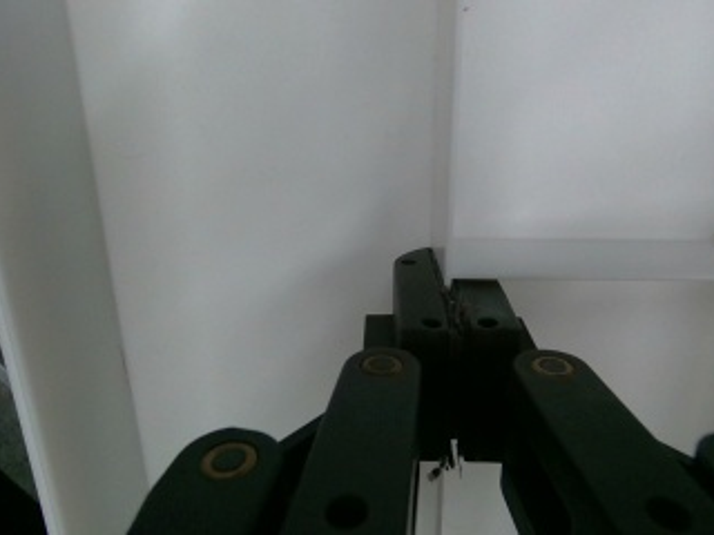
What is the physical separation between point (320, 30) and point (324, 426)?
119mm

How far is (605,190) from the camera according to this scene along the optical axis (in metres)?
0.15

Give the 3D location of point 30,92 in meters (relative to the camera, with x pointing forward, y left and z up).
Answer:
(0.130, 0.083, 0.045)

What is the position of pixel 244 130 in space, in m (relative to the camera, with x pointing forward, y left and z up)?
(0.157, 0.035, 0.044)

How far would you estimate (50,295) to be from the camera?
143 millimetres

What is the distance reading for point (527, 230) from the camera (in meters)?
0.16

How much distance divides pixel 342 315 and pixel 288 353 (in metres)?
0.03

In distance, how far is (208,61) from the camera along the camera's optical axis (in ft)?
0.49

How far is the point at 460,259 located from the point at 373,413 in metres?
0.07

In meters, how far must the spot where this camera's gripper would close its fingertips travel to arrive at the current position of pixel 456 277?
0.007

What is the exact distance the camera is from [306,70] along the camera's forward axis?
0.15 metres

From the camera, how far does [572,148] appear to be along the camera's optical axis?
5.79 inches

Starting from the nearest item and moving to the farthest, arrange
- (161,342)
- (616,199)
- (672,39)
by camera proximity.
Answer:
(672,39), (616,199), (161,342)

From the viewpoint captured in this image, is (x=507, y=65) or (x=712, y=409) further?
(x=712, y=409)

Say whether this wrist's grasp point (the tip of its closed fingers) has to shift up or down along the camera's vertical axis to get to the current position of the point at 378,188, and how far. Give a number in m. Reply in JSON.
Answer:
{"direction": "up", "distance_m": 0.034}

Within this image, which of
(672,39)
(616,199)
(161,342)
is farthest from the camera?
(161,342)

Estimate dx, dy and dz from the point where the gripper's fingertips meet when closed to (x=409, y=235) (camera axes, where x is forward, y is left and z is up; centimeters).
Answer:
(5.1, 0.1, 1.8)

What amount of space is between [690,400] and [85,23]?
0.23m

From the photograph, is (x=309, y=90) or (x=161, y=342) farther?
(x=161, y=342)

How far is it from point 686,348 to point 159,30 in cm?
20.0

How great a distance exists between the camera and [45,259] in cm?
14.1

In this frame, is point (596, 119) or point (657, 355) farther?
point (657, 355)

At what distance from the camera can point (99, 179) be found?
0.17 metres

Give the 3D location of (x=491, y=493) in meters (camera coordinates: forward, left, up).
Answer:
(0.177, -0.051, -0.085)

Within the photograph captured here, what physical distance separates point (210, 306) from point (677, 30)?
17.1 cm

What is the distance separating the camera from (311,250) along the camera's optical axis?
0.553ft

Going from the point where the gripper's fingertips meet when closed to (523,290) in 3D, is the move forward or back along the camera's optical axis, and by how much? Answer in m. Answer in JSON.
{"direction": "forward", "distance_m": 0.049}
